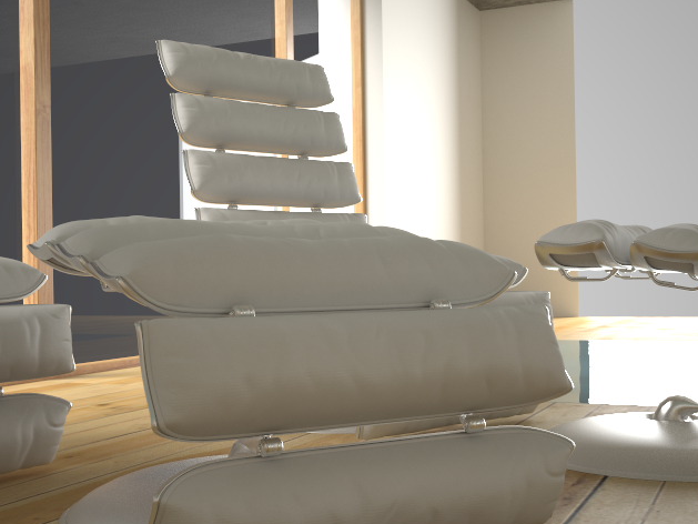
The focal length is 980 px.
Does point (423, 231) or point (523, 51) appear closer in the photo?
point (423, 231)

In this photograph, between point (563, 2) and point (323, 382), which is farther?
point (563, 2)

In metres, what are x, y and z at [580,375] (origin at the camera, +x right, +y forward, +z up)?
(0.77, 3.26, -0.38)

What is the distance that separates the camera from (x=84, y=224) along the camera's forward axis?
1.40 meters

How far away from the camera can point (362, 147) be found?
5.99 metres

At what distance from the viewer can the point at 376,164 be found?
19.6 feet

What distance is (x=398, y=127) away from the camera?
6.20 m

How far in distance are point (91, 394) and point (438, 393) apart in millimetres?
1999

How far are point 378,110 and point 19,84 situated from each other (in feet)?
9.74

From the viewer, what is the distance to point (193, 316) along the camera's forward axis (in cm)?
112

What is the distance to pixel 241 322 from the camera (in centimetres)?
105

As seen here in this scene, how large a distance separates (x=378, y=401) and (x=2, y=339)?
30.1 inches

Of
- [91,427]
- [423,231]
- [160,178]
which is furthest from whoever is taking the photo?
[423,231]

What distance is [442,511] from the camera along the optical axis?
45.0 inches

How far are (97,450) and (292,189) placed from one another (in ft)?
3.07

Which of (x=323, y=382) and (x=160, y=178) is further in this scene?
(x=160, y=178)

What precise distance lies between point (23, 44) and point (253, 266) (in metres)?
2.53

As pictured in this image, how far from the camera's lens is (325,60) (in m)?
5.59

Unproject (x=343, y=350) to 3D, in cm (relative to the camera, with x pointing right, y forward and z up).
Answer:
(-1, 109, -10)

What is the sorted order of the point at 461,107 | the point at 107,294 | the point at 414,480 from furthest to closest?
1. the point at 461,107
2. the point at 107,294
3. the point at 414,480

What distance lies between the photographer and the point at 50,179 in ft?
11.3

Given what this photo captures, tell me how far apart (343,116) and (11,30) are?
8.93 feet

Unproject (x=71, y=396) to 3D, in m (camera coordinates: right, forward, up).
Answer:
(-0.82, 2.89, -0.40)
